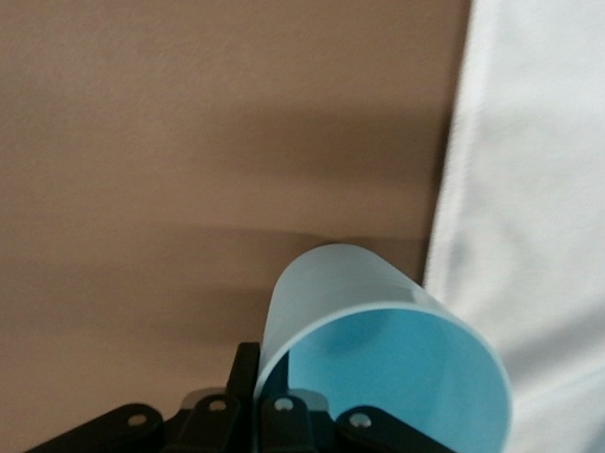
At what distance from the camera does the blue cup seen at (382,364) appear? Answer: 203 millimeters.
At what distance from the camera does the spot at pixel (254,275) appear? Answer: 218 millimeters.
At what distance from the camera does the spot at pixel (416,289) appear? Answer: 159 millimeters.
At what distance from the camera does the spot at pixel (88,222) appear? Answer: 209 millimeters.
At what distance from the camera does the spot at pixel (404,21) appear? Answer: 192 millimeters.
